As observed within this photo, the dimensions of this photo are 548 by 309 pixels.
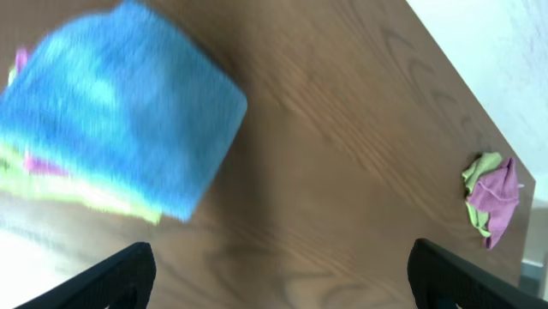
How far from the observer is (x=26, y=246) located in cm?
24.6

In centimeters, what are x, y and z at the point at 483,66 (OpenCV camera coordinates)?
(47.4, -20.3, 63.0)

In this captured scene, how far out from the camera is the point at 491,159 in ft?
2.284

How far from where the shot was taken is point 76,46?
0.623ft

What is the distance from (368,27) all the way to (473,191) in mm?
477

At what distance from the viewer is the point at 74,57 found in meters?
0.190

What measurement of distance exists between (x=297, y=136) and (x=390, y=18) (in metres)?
0.314

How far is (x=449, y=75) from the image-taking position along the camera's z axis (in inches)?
24.97

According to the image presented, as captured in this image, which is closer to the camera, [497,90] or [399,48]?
[399,48]

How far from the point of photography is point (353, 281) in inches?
18.35

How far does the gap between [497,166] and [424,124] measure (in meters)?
0.300

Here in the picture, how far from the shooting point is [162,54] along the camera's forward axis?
212 mm

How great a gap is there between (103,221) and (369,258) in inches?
16.35

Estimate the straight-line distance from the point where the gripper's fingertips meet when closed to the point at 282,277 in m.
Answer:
0.327

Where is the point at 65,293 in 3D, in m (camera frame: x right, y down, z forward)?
(-0.046, 0.030, 0.061)

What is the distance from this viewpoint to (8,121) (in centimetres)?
16.9

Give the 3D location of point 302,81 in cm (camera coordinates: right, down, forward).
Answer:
(3.9, -10.9, 40.9)

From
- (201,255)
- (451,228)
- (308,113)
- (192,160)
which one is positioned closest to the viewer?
(192,160)

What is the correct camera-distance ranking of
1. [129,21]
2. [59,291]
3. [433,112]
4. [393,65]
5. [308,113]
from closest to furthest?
[59,291], [129,21], [308,113], [393,65], [433,112]

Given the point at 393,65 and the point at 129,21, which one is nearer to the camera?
the point at 129,21

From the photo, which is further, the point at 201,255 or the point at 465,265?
the point at 201,255

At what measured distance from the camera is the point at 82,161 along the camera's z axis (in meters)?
0.196

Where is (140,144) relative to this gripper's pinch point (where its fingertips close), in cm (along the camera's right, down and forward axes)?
(-10.9, -4.2, 12.9)

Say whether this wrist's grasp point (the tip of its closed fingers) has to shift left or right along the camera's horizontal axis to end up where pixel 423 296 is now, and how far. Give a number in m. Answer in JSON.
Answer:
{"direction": "right", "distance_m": 0.047}

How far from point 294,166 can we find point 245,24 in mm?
202

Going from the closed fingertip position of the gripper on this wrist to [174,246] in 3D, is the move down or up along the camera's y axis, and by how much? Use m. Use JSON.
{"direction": "down", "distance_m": 0.070}

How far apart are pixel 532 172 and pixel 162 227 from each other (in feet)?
3.796
